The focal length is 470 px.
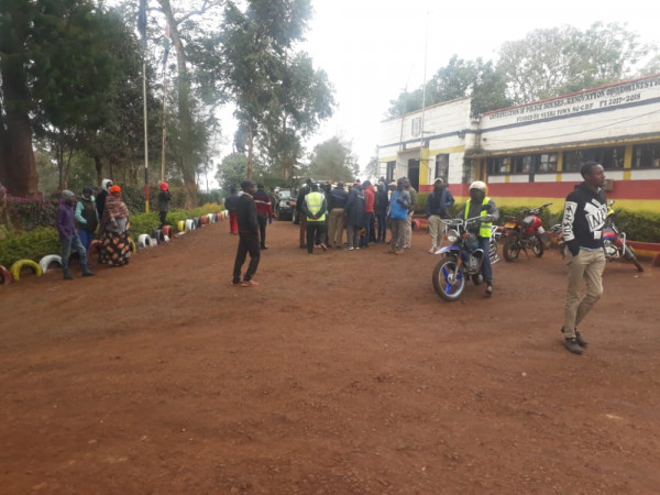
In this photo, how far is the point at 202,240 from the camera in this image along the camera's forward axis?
14750 millimetres

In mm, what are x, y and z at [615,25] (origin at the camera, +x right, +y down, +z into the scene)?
(16304, -12660, 26938)

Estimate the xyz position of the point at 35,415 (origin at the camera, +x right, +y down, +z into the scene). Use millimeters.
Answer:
(-2139, 1219, 3428)

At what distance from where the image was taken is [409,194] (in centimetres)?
1067

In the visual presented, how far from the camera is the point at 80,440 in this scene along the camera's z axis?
3.05 metres

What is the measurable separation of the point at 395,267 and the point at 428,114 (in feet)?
53.6

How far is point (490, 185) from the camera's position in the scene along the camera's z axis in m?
20.6

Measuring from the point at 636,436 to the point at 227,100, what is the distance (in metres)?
31.4

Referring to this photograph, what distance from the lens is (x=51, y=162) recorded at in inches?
1666

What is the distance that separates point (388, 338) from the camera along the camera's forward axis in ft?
17.1

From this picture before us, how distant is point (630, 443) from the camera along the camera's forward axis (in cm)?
309

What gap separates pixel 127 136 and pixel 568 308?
20.3 meters

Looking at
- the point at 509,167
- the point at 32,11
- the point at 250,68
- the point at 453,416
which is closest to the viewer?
the point at 453,416

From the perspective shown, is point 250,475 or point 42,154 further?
point 42,154

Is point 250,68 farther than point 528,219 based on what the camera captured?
Yes

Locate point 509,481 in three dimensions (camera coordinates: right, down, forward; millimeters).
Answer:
(1014, 1318, 2660)

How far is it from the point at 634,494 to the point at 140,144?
72.9 feet

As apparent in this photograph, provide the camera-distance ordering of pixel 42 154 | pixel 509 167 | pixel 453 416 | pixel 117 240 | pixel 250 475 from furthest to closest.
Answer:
pixel 42 154
pixel 509 167
pixel 117 240
pixel 453 416
pixel 250 475

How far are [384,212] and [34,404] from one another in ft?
32.9

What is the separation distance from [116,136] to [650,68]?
2874 centimetres

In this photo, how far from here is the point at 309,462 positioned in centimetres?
281

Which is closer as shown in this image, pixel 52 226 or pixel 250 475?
pixel 250 475

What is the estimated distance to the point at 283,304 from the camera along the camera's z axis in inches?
261
